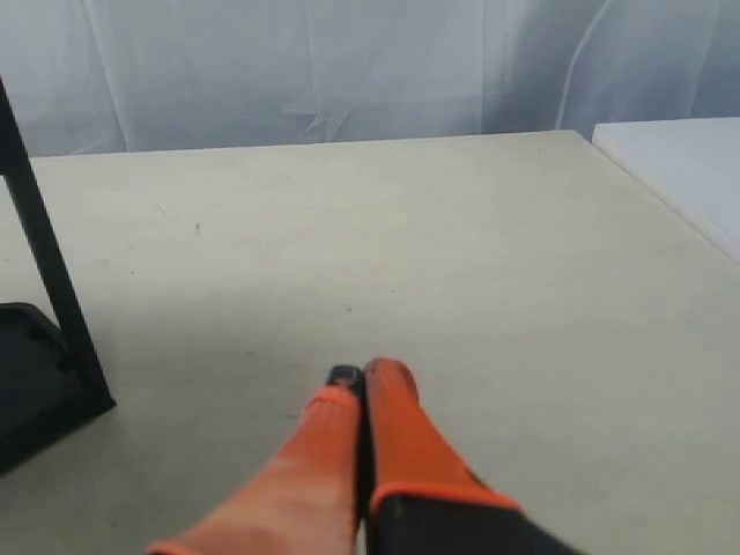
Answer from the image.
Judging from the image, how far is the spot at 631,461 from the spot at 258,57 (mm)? 596 mm
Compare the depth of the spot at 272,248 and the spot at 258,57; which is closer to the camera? the spot at 272,248
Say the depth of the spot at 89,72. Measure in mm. 693 mm
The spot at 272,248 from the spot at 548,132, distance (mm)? 392 mm
